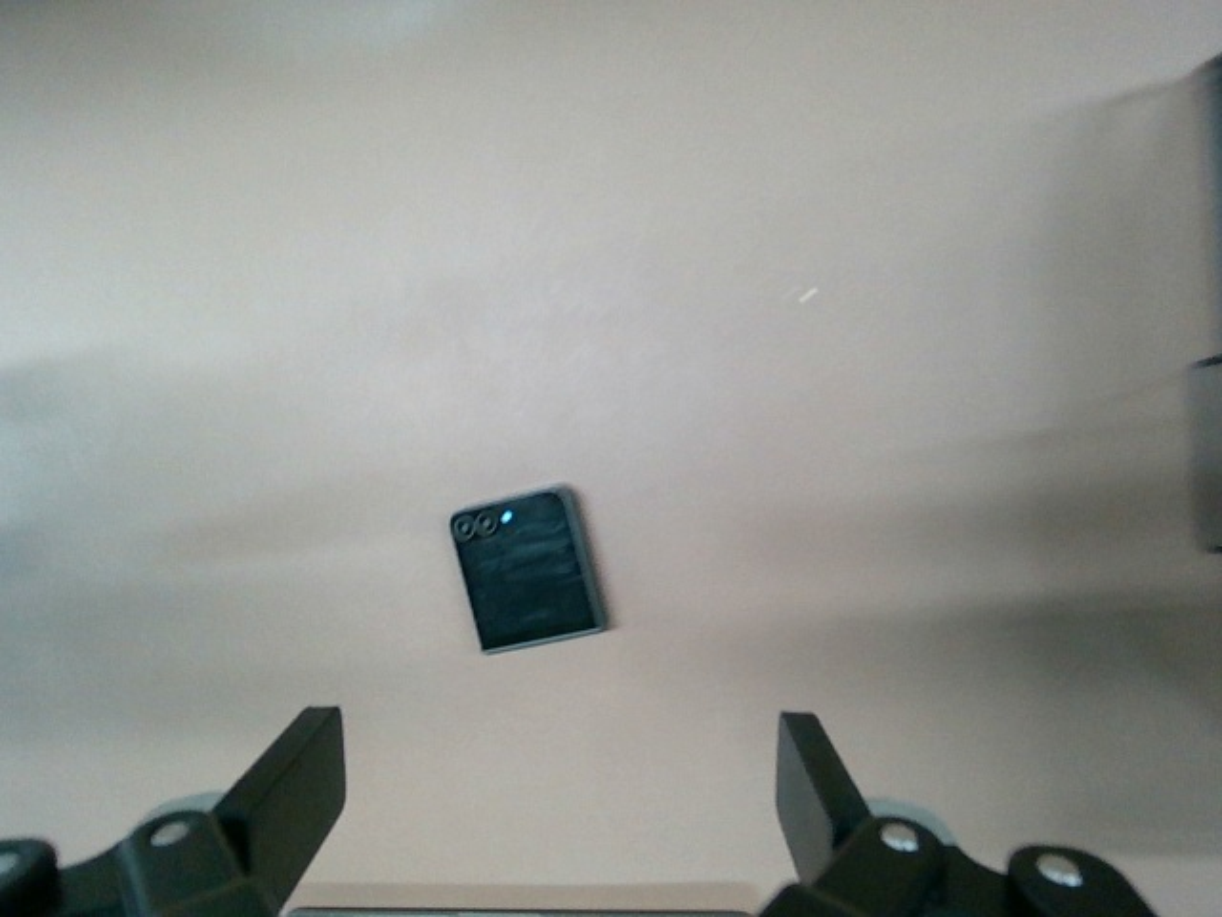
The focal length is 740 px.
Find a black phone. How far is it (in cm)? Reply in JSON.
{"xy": [524, 554], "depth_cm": 42.0}
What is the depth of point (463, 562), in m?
0.428
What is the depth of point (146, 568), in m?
0.481
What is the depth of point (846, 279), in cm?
37.6
